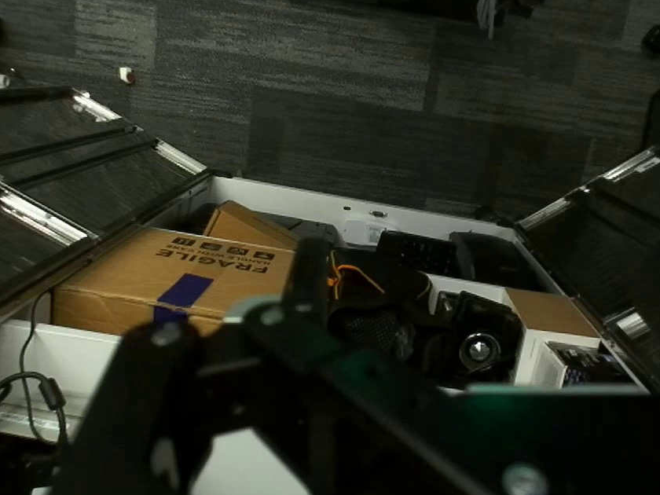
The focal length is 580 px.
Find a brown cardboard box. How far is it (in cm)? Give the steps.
Location: (238, 224)
Opposite edges: (211, 217), (288, 230)
Size in the image = sqrt((288 - 211)^2 + (230 - 217)^2) = 78 px
Physical size ≈ 12.9 cm
Depth = focal length * physical size / size in the image = 580 * 12.9 / 78 = 95.9 cm
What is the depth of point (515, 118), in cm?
119.0
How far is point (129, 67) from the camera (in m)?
1.194
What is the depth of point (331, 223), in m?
1.121
